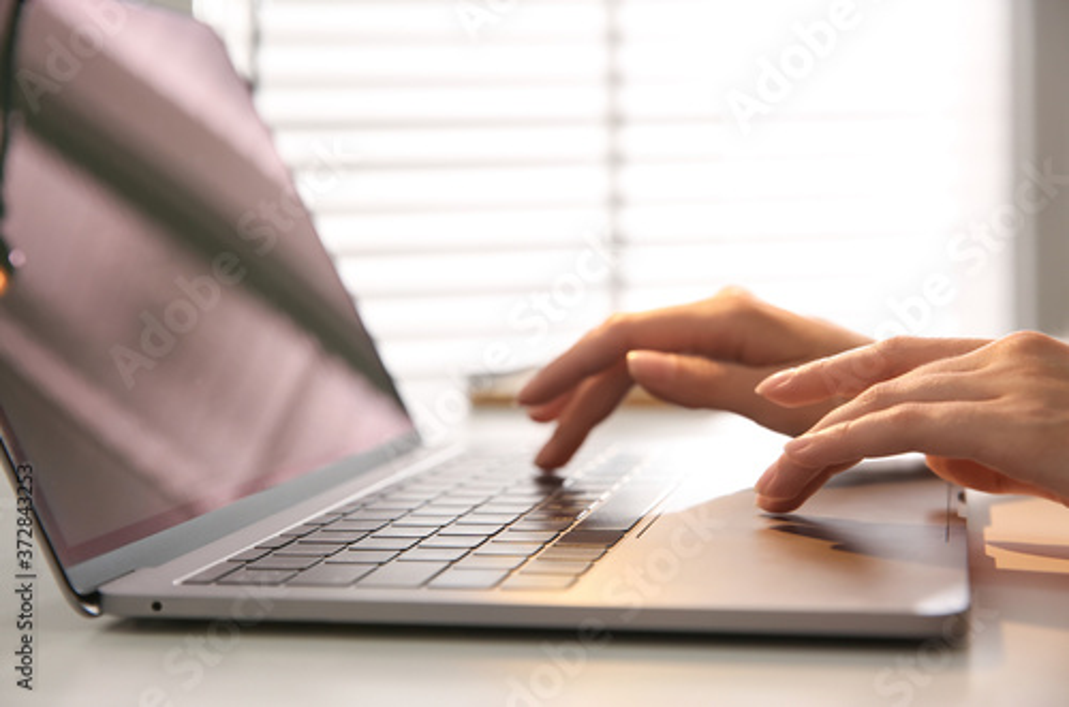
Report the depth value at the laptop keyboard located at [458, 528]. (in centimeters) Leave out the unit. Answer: 52.2
